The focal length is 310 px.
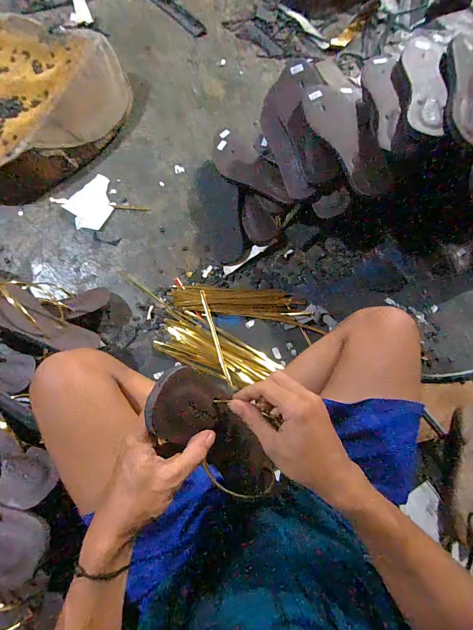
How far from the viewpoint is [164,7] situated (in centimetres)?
89.7

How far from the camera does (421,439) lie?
58.7 centimetres

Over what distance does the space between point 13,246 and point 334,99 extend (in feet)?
2.399

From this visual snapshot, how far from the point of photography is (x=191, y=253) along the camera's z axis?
70.6cm

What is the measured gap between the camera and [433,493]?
0.558 metres

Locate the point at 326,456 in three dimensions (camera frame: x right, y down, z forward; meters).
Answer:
(0.084, 0.133, 0.291)

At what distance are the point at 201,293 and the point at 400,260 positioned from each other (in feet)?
1.358

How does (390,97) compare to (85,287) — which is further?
(85,287)

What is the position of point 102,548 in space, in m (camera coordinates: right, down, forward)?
(-0.112, 0.195, 0.261)

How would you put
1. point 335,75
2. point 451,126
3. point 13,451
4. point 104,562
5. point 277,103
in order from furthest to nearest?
point 335,75, point 277,103, point 451,126, point 13,451, point 104,562

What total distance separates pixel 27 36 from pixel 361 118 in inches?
34.31

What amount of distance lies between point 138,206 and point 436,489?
834 millimetres

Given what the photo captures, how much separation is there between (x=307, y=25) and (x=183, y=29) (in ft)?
1.182

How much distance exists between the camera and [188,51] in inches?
34.99

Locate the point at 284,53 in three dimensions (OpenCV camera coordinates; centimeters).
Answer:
(13.4, -73.3, 87.3)

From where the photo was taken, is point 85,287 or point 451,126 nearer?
point 451,126

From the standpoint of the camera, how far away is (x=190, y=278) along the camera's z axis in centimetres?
68.7

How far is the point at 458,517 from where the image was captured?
533 millimetres

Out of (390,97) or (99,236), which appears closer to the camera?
(390,97)

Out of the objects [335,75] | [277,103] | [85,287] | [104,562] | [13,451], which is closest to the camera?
[104,562]

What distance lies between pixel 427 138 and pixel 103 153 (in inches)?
27.65

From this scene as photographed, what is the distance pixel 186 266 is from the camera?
69.6cm

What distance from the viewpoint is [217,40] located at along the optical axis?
0.891 metres
